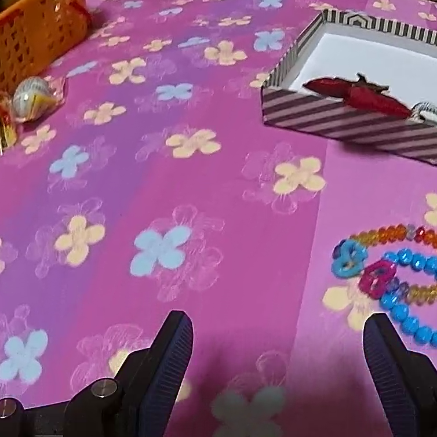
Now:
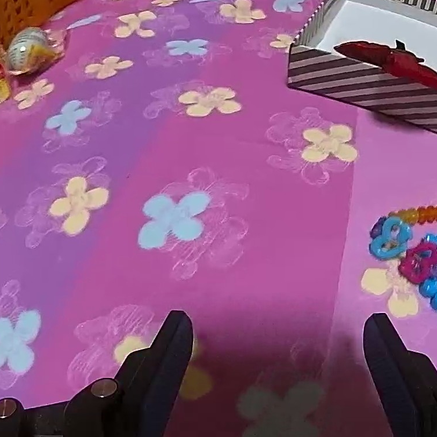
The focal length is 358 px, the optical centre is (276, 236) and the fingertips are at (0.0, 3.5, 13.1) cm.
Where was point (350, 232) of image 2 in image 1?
[313, 255]
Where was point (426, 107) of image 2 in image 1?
[390, 133]
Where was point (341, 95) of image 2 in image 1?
[311, 129]
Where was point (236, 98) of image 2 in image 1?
[216, 138]
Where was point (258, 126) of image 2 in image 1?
[235, 164]
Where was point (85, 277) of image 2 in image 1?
[85, 302]
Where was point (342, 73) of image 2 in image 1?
[310, 109]
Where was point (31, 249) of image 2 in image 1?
[40, 279]
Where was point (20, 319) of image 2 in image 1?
[30, 337]
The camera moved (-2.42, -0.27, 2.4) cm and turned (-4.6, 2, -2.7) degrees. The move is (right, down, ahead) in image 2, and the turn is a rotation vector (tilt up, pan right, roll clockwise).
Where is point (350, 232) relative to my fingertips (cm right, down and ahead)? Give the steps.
In image 1: (313, 255)
Lens distortion: small
Corrected for the turn = (313, 255) rotated by (4.6, -2, 2.7) degrees = (300, 228)
Parallax in x = 300 - 350 = -50 px
Pixels from centre = 300 - 276 = 24 px
Depth = (focal length * move right - pixels from centre * move ahead) / parallax = (358 * (-2.42) - 24 * 2.4) / (-50) = (-866.36 - 57.6) / (-50) = -923.96 / (-50) = 18.5 cm
Right of the camera = (x - centre x) * depth / focal length = (350 - 276) * 18.5 / 358 = 3.8 cm
Down from the camera = (y - centre y) * depth / focal length = (232 - 236) * 18.5 / 358 = -0.2 cm
From the fingertips = (right, down, depth) - fingertips = (3.8, -0.2, 18.5) - (0.0, 3.5, 13.1) = (3.8, -3.7, 5.4) cm
Between the fingers? no
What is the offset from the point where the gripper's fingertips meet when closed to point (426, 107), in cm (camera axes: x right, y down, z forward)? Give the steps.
In image 1: (390, 133)
Lens distortion: too large to triangulate
Estimated depth: about 22.0 cm
Right of the camera: about 10.4 cm
Down from the camera: about -8.9 cm
From the fingertips = (right, down, depth) - fingertips = (10.4, -8.9, 22.0) - (0.0, 3.5, 13.1) = (10.4, -12.4, 8.9) cm
Between the fingers? no
